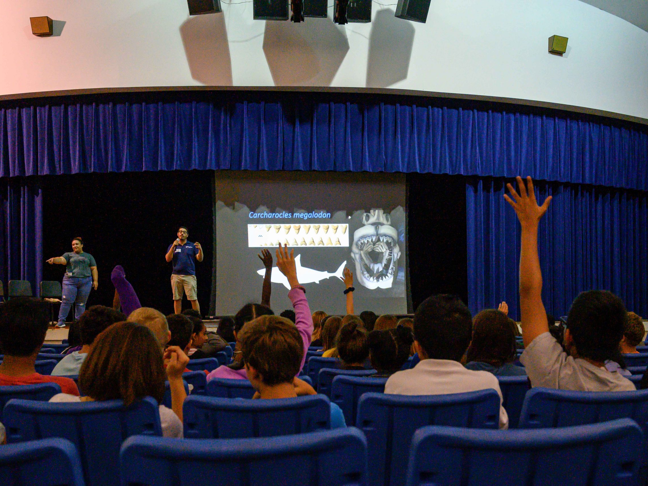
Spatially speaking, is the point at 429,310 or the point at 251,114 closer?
the point at 429,310

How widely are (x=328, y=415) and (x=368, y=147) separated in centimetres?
755

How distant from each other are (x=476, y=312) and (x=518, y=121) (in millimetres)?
3247

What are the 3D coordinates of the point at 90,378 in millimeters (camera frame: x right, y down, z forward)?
(-604, 351, 1468)

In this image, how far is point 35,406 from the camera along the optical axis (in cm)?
139

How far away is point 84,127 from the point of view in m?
8.54

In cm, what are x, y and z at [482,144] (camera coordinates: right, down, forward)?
(257, -158, 909)

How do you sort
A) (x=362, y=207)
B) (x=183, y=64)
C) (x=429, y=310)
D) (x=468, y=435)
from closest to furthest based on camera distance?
(x=468, y=435) → (x=429, y=310) → (x=183, y=64) → (x=362, y=207)

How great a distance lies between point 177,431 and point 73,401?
29 cm

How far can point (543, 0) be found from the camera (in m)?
8.61

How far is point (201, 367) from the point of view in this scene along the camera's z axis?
117 inches

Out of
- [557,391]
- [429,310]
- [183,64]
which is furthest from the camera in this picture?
[183,64]

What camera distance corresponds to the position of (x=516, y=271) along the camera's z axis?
9.46m

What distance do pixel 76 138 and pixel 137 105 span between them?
103 cm

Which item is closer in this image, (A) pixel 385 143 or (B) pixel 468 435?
(B) pixel 468 435

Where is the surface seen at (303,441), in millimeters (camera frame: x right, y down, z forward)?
(-30, 296, 842)

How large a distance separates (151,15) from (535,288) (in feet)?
25.3

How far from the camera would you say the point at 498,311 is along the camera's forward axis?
8.29 ft

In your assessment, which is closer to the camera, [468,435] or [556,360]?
[468,435]

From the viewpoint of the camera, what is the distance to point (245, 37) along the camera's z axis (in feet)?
26.0

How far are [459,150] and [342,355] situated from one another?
6.91 metres

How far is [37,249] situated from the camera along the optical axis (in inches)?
353

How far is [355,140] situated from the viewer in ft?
28.6
